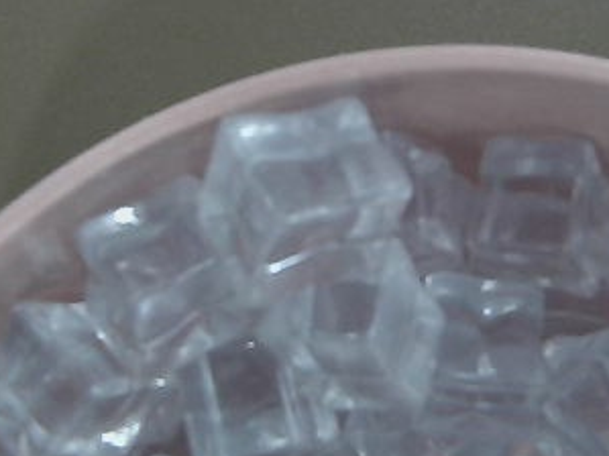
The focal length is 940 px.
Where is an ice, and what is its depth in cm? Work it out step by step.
Location: (51, 393)
Edges: (1, 344), (129, 449)
Apparent size = sqrt((129 - 1)^2 + (449 - 344)^2) = 166 px
Physical size: about 2.8 cm
Distance from the camera = focal length * physical size / apparent size = 940 * 2.8 / 166 = 15.9 cm
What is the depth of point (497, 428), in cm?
17.1
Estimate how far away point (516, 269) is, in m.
0.170
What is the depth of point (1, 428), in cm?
15.5
